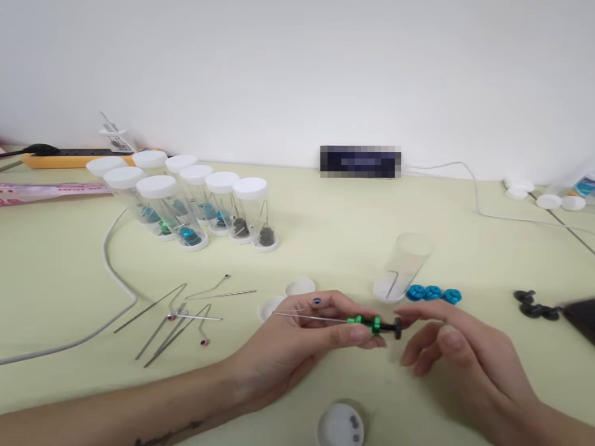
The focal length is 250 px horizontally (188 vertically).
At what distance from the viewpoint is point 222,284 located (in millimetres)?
323

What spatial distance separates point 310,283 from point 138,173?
0.25 m

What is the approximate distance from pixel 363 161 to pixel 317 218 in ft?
0.64

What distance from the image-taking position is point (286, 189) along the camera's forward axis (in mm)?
446

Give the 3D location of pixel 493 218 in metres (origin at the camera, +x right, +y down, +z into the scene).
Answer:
(0.326, -0.007, 0.380)

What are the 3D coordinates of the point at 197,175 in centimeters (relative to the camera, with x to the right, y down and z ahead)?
(-10.8, -7.0, 29.2)

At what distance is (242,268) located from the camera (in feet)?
1.11

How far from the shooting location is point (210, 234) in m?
0.38

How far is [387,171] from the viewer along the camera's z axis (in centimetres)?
45.5

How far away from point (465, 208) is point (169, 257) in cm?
45.4

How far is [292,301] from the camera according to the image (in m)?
0.24

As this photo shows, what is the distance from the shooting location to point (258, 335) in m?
0.23

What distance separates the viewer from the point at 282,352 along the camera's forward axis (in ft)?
0.67

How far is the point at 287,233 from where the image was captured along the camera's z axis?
370mm

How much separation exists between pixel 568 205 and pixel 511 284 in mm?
273

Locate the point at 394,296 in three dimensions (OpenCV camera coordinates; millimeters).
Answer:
(108, 107, 284)
